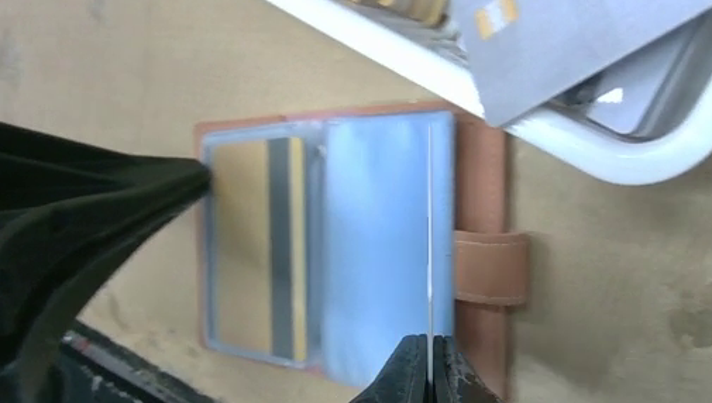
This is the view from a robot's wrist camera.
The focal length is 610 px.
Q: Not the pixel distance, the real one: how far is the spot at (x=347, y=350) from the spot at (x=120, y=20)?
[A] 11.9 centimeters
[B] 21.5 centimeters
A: [B]
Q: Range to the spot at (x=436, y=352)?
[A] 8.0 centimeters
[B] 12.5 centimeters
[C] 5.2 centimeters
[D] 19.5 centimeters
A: [B]
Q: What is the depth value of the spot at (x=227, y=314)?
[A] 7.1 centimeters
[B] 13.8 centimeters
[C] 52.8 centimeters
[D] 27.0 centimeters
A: [D]
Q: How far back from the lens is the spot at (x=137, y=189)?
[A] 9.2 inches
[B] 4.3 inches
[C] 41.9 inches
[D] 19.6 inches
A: [A]
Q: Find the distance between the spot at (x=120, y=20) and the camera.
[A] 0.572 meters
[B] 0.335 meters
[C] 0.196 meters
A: [B]
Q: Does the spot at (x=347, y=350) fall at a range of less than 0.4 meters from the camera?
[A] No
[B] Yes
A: [B]
